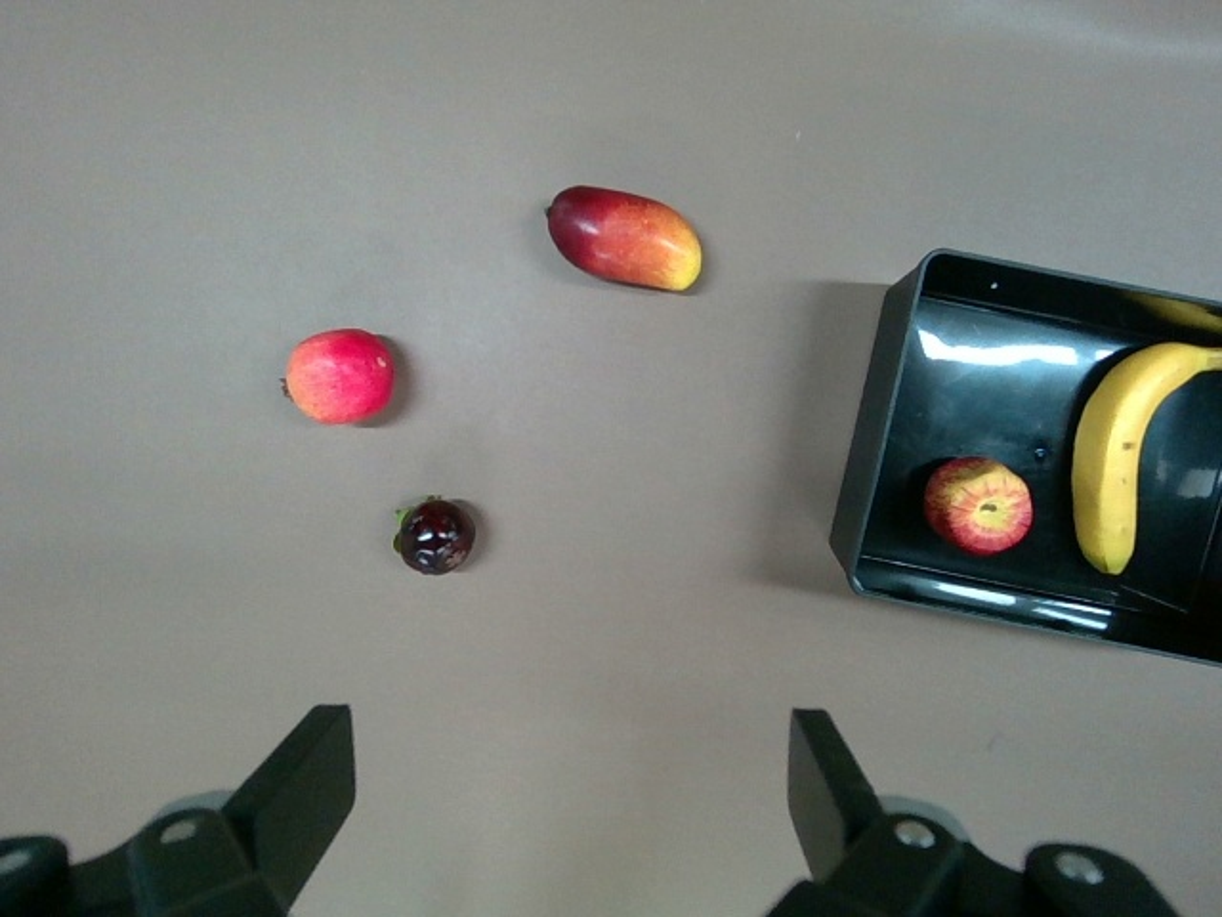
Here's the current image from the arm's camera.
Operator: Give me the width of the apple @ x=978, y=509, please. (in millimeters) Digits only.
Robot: 79
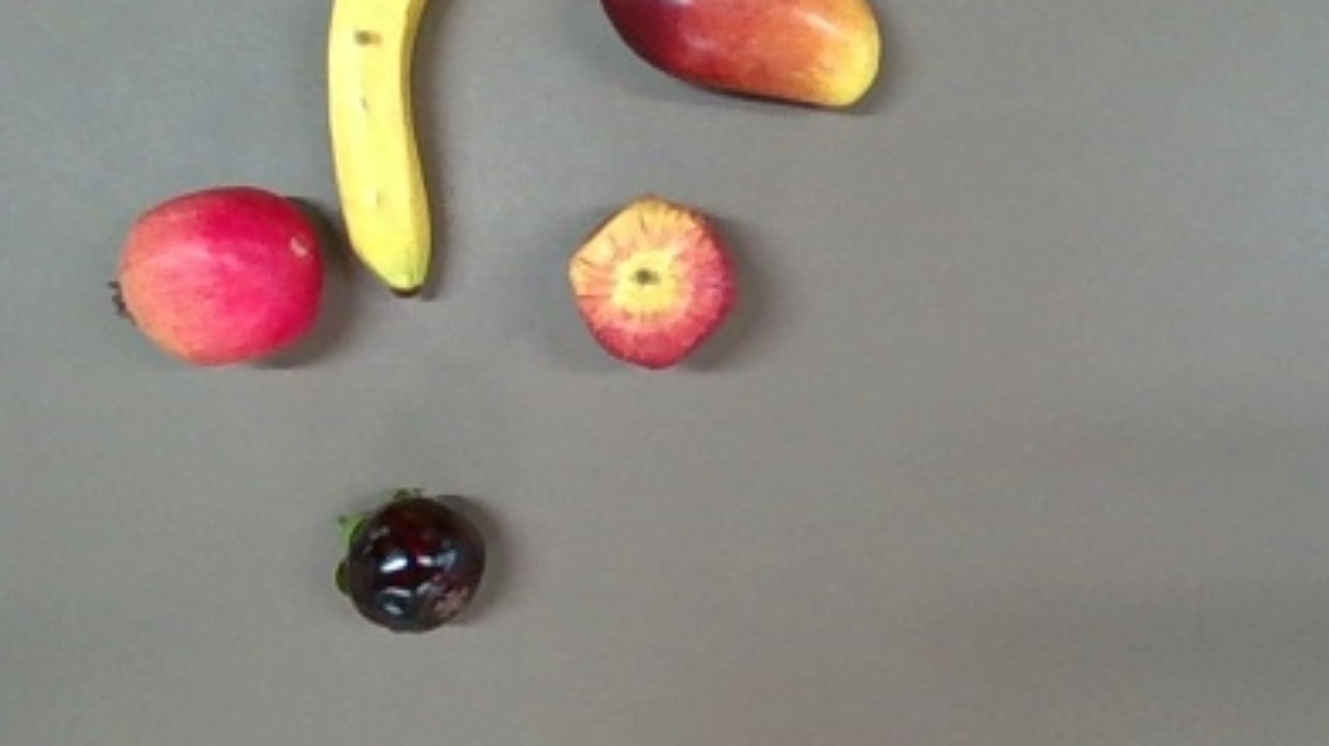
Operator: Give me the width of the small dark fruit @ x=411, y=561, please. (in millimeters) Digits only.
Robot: 59
